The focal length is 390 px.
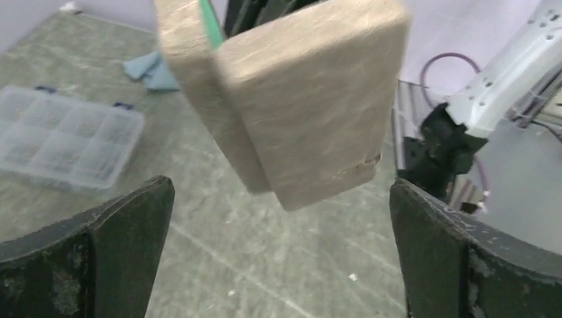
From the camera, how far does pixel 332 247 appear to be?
21.54 inches

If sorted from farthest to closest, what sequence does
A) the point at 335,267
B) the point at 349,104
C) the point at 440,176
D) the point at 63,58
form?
the point at 63,58
the point at 440,176
the point at 335,267
the point at 349,104

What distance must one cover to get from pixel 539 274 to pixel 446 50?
2.706ft

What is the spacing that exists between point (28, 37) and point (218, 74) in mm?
766

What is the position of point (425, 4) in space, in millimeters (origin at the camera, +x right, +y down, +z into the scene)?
(278, -296, 724)

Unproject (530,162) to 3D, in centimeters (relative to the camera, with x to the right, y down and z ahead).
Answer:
(49.5, 0.7, 75.2)

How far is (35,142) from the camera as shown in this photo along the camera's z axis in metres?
0.517

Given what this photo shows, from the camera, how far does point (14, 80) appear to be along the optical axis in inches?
25.10

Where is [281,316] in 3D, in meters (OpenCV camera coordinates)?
(0.001, 0.186, 0.472)

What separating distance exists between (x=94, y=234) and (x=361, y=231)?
1.690 ft

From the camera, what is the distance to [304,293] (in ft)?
1.629

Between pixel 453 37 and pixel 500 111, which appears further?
pixel 453 37

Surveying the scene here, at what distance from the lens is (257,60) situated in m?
0.113

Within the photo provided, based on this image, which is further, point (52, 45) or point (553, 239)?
point (52, 45)

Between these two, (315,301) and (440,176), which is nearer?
(315,301)

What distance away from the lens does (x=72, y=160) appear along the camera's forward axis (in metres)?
0.509

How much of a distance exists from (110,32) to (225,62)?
2.501 ft

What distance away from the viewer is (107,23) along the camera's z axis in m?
0.790

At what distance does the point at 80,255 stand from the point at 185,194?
480mm

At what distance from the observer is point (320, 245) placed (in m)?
0.546

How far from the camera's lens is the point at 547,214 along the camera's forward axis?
66.5 centimetres

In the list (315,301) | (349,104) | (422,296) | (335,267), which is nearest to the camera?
(422,296)

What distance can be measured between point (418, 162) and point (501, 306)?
0.598m
